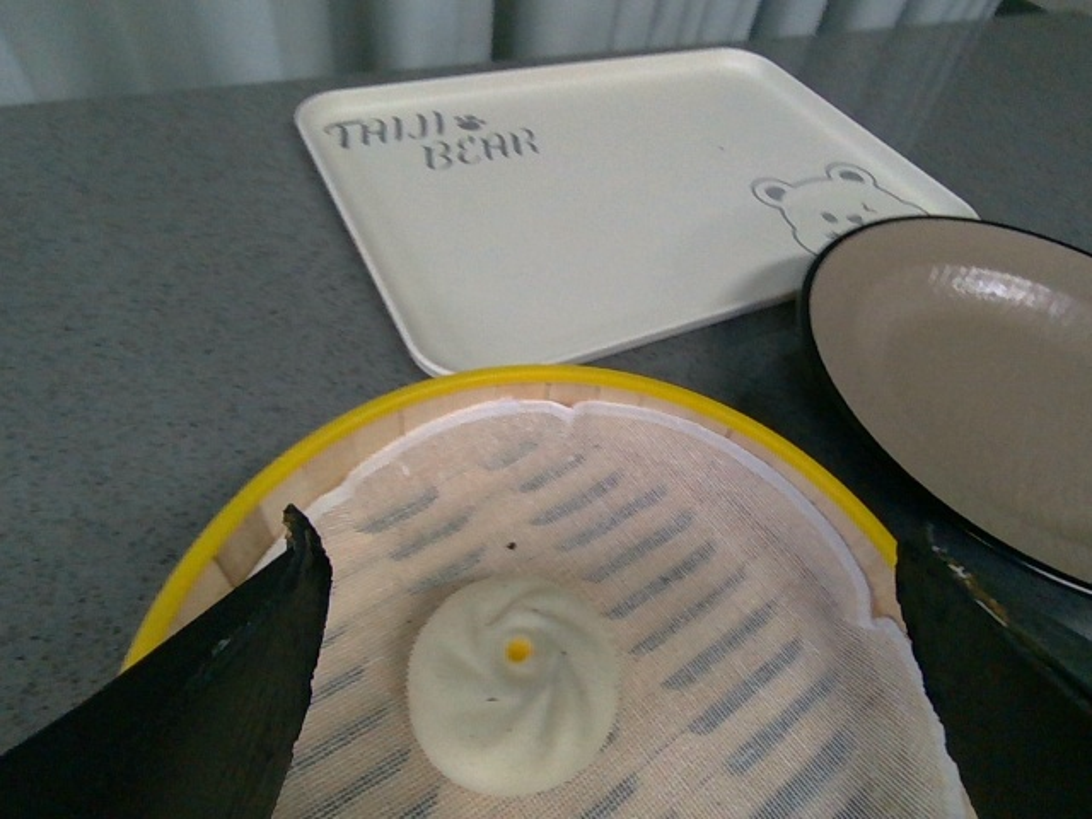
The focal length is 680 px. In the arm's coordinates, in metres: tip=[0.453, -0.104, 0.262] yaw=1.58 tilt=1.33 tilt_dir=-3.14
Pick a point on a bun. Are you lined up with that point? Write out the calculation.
Bun: pixel (514, 683)
Where the gripper would land if it went straight down: (561, 789)
Error right in the picture ≈ -0.013 m
Error up in the picture ≈ 0.020 m
Picture right, in the arm's axes = (cos(yaw), sin(yaw)) = (cos(1.58), sin(1.58)) = (-0.009, 1.000)
Picture up, in the arm's axes = (-sin(yaw), cos(yaw)) = (-1.000, -0.009)
Move = error right * picture right + error up * picture up = -0.013 * (-0.009, 1.000) + 0.020 * (-1.000, -0.009) = (-0.020, -0.013) m
Goal = tip + move = (0.453, -0.104) + (-0.020, -0.013) = (0.433, -0.117) m
Length of the move = sqrt((-0.020)^2 + (-0.013)^2) = 0.024 m
Lined up (within 0.02 m)? 0.024 >= 0.02, so no
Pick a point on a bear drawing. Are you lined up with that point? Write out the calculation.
Bear drawing: pixel (838, 203)
Where the gripper would land if it went straight down: (561, 789)
Error right in the picture ≈ 0.187 m
Error up in the picture ≈ 0.361 m
Picture right, in the arm's axes = (cos(yaw), sin(yaw)) = (cos(1.58), sin(1.58)) = (-0.009, 1.000)
Picture up, in the arm's axes = (-sin(yaw), cos(yaw)) = (-1.000, -0.009)
Move = error right * picture right + error up * picture up = 0.187 * (-0.009, 1.000) + 0.361 * (-1.000, -0.009) = (-0.363, 0.184) m
Goal = tip + move = (0.453, -0.104) + (-0.363, 0.184) = (0.090, 0.080) m
Length of the move = sqrt((-0.363)^2 + 0.184^2) = 0.407 m
Lined up (within 0.02 m)? 0.407 >= 0.02, so no
